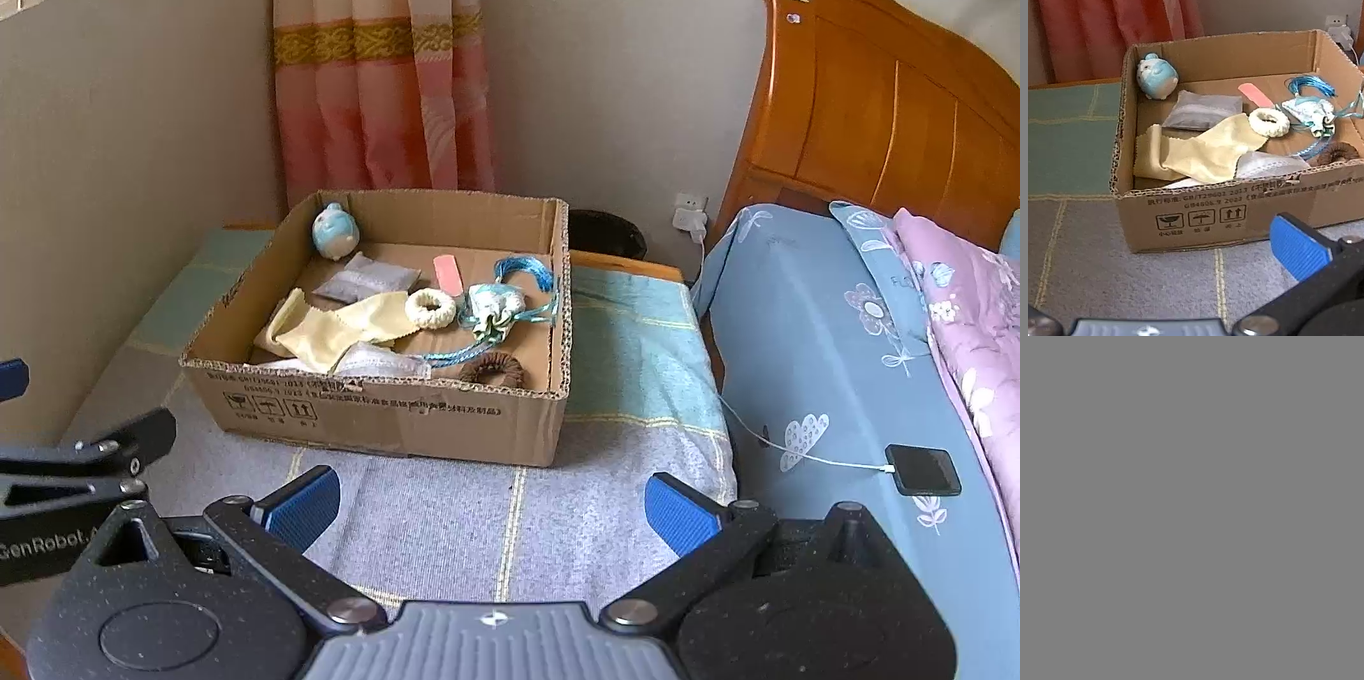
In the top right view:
1. Find which of the blue plush toy at (1156, 77) and the yellow cloth at (1203, 153) lies farther from the camera.
blue plush toy
2. How far should the jaws open to grab the blue plush toy at (1156, 77) in inches? Just the number.
2.2
3. Which has the lower depth value, the grey sachet at (1203, 110) or the open cardboard box at (1259, 217)?
open cardboard box
